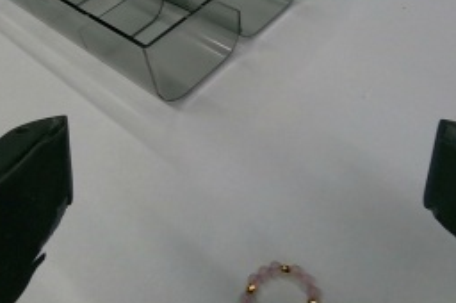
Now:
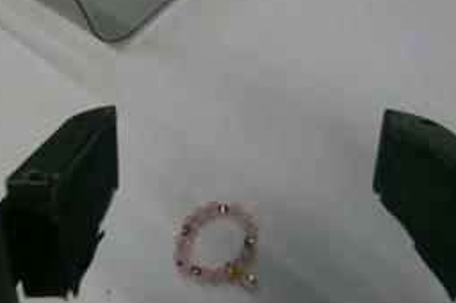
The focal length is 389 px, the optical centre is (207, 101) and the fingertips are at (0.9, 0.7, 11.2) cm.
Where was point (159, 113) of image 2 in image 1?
[216, 171]
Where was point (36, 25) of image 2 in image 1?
[96, 81]
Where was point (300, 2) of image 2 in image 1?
[344, 71]
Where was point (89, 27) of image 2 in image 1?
[154, 88]
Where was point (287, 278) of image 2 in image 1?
out of view
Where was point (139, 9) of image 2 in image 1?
[195, 71]
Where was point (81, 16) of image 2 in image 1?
[148, 79]
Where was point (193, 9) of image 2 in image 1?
[243, 72]
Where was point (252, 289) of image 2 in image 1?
out of view
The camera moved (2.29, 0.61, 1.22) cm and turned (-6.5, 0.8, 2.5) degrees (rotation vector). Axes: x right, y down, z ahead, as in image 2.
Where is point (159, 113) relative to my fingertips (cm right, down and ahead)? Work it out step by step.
Match in image 1: (216, 171)
Lens distortion: small
Without the rotation = (216, 171) rotated by (6.5, -0.8, -2.5) degrees = (213, 126)
Shift in x = 213 - 159 = 54 px
Pixels from centre = 213 - 207 = 6 px
Depth = (focal length * move right - pixels from centre * move ahead) / shift = (389 * 2.29 - 6 * 1.22) / 54 = (890.81 - 7.32) / 54 = 883.49 / 54 = 16.4 cm
Right of the camera = (x - centre x) * depth / focal length = (159 - 207) * 16.4 / 389 = -2.0 cm
Down from the camera = (y - centre y) * depth / focal length = (113 - 101) * 16.4 / 389 = 0.5 cm
From the fingertips = (right, down, depth) - fingertips = (-2.0, 0.5, 16.4) - (0.9, 0.7, 11.2) = (-2.9, -0.2, 5.2) cm
Between the fingers? no
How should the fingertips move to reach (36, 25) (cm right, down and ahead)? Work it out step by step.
Match in image 1: (96, 81)
Lens distortion: small
Without the rotation = (96, 81) rotated by (6.5, -0.8, -2.5) degrees = (87, 41)
Shift in x = 87 - 36 = 51 px
Pixels from centre = 87 - 207 = -120 px
Depth = (focal length * move right - pixels from centre * move ahead) / shift = (389 * 2.29 - (-120) * 1.22) / 51 = (890.81 - (-146.4)) / 51 = 1037.21 / 51 = 20.3 cm
Right of the camera = (x - centre x) * depth / focal length = (36 - 207) * 20.3 / 389 = -8.9 cm
Down from the camera = (y - centre y) * depth / focal length = (25 - 101) * 20.3 / 389 = -4.0 cm
From the fingertips = (right, down, depth) - fingertips = (-8.9, -4.0, 20.3) - (0.9, 0.7, 11.2) = (-9.8, -4.7, 9.1) cm
Between the fingers? no
